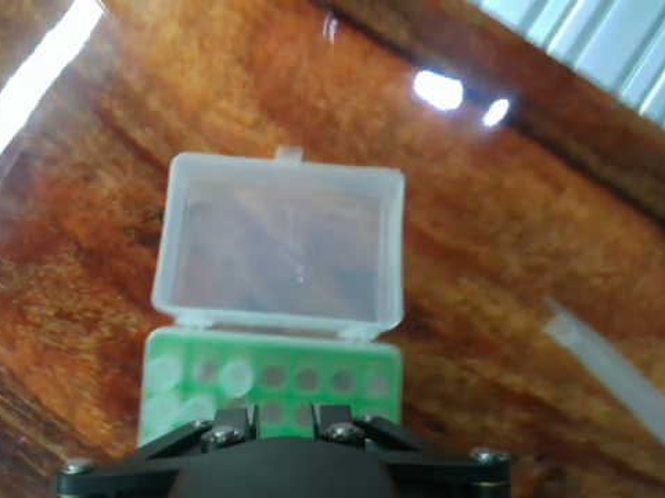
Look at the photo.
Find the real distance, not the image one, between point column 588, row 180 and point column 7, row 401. Roughly 43.5 centimetres
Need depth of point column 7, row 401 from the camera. Roughly 42.4 centimetres
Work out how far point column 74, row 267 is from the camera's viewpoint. Roughly 43.1 centimetres
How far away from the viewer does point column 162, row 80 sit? Roughly 44.0 centimetres
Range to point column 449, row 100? Roughly 45.3 centimetres
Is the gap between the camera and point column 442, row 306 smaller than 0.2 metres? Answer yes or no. No
